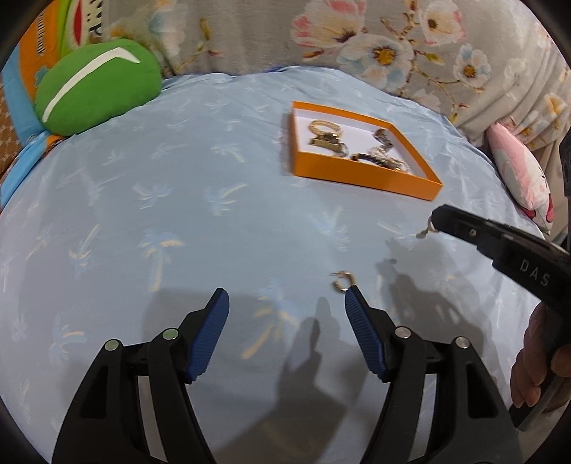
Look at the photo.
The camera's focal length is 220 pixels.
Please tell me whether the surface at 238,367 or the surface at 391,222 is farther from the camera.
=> The surface at 391,222.
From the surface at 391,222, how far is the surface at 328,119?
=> ~25.5 cm.
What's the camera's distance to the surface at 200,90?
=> ~37.1 cm.
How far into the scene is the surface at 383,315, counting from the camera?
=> ~8.6 cm.
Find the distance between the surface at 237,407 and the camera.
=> ~9.6 cm.
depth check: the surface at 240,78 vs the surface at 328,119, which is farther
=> The surface at 240,78.
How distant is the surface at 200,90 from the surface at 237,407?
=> ~51.2 cm.
